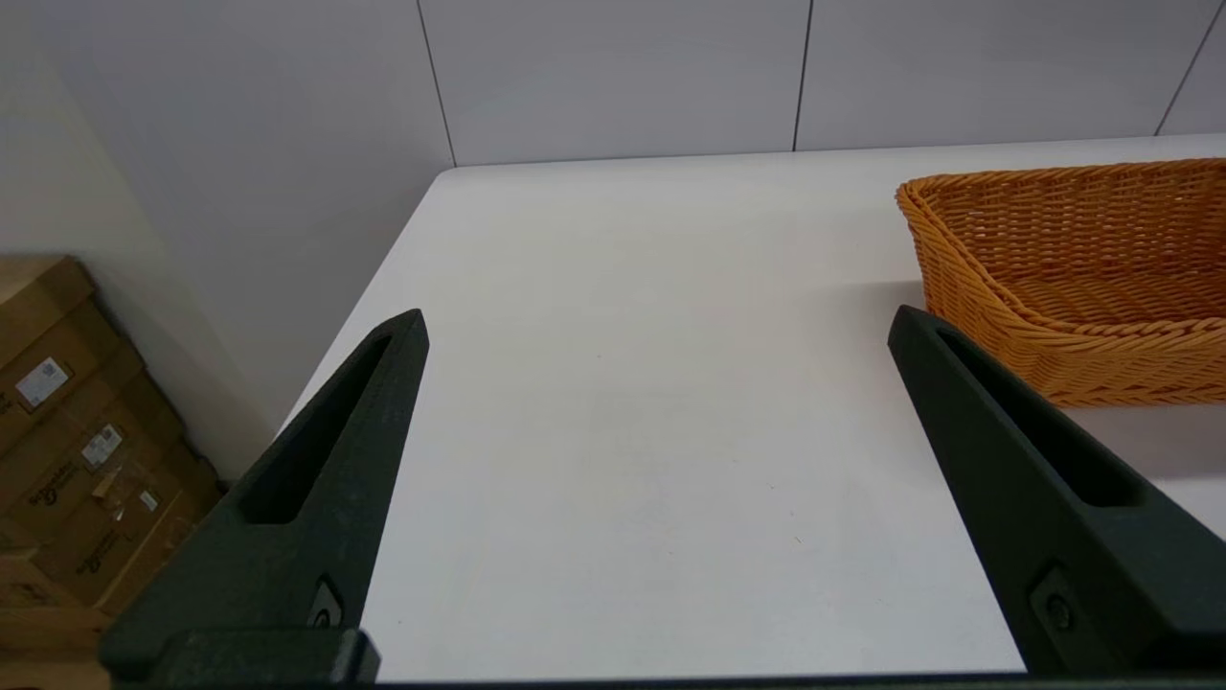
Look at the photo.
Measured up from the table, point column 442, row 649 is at 0 millimetres.
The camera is 297 millimetres above the table.
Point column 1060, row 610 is 220 millimetres above the table.
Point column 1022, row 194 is 78 millimetres above the table.
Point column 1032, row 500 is 226 millimetres above the table.
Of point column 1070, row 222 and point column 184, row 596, point column 1070, row 222 is lower.
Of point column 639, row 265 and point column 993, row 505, point column 993, row 505 is higher.
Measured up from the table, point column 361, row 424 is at 232 millimetres.
